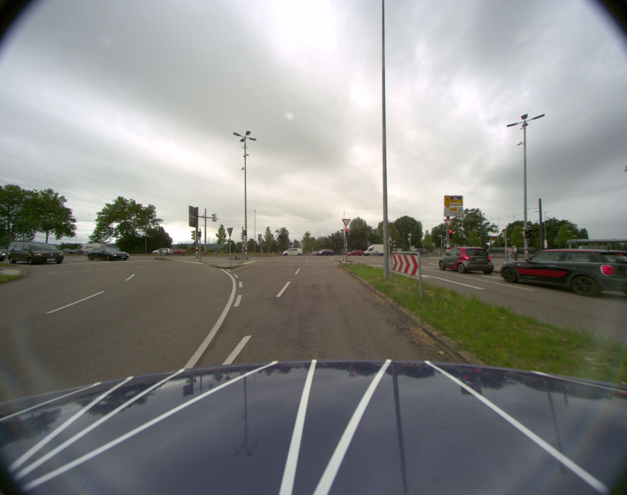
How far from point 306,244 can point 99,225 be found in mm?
50430

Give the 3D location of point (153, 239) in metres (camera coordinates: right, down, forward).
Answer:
(-41.23, -2.77, 56.21)

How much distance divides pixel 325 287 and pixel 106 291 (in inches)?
353

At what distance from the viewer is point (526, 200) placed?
2176 cm

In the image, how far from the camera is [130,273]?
48.1 feet

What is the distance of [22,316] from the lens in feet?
19.2

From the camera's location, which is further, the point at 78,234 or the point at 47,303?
the point at 78,234

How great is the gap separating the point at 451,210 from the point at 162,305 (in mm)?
21743

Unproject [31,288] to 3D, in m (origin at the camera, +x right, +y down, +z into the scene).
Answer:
(-12.52, 1.72, 9.72)

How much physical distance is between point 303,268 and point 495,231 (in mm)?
83612

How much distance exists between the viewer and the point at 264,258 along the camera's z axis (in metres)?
28.8

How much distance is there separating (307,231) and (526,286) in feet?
184

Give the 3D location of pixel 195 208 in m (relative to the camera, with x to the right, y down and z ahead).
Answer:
(-14.39, -4.96, 26.51)

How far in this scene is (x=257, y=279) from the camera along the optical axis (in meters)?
11.5

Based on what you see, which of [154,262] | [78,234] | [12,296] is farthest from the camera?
[78,234]

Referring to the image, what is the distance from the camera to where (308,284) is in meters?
9.76

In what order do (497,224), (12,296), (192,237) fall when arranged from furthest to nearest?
(497,224) > (192,237) > (12,296)

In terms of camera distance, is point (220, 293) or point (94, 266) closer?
point (220, 293)

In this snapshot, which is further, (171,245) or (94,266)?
(171,245)

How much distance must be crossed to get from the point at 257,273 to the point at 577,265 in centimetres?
1408

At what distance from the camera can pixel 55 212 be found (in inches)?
2174

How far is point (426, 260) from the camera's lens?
25732 mm

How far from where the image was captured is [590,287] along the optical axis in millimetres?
6456
